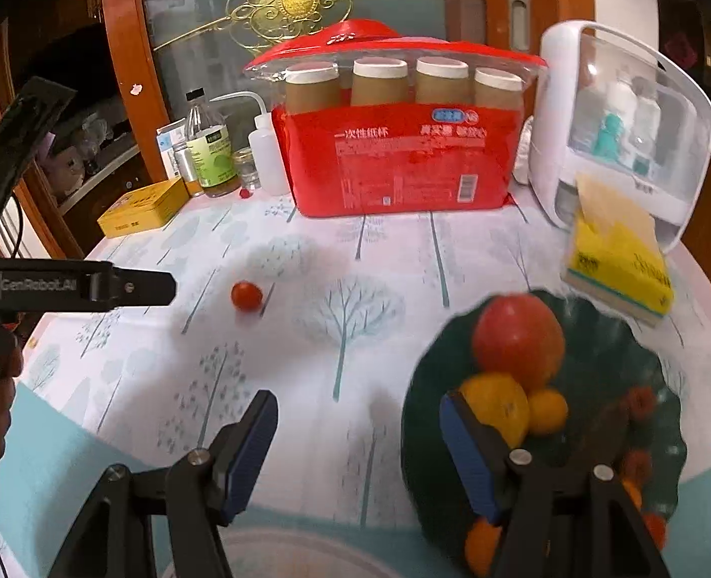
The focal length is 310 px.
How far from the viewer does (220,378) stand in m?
0.231

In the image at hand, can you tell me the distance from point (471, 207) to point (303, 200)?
0.215 metres

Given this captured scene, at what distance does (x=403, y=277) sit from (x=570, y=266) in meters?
0.177

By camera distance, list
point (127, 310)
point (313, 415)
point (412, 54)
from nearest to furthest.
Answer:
point (313, 415), point (412, 54), point (127, 310)

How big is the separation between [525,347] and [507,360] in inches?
0.55

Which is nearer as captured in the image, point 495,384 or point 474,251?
point 495,384

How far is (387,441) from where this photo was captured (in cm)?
18.6

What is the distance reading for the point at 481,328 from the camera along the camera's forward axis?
7.26 inches

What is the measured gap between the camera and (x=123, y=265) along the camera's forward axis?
1.246 feet

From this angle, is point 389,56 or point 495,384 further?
point 389,56

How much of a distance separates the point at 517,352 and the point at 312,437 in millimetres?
146

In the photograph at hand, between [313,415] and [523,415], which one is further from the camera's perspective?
[313,415]

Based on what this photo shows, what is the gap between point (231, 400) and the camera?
216 millimetres

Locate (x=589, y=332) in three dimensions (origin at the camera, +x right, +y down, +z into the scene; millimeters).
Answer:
(204, 33, 209)

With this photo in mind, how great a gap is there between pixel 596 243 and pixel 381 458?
282mm

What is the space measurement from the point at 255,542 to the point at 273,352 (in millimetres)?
152

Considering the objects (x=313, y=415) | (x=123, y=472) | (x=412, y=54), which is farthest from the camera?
(x=412, y=54)

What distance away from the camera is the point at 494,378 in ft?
0.511

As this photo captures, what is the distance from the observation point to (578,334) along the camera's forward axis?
21.2 cm

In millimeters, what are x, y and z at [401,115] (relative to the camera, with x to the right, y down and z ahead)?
(46, -177, 274)

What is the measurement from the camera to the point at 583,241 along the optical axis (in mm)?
246

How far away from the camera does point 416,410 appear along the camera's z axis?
176 mm

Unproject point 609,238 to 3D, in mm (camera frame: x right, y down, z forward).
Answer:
(252, -57, 226)
